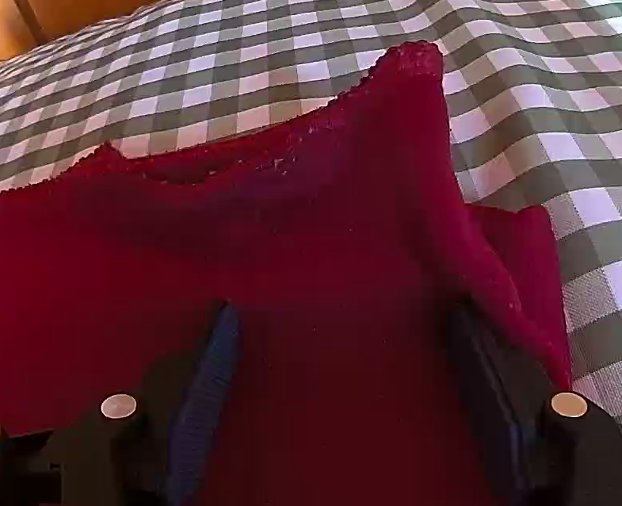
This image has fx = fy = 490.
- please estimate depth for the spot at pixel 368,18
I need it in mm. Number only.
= 231
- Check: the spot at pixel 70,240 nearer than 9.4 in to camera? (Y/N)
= Y.
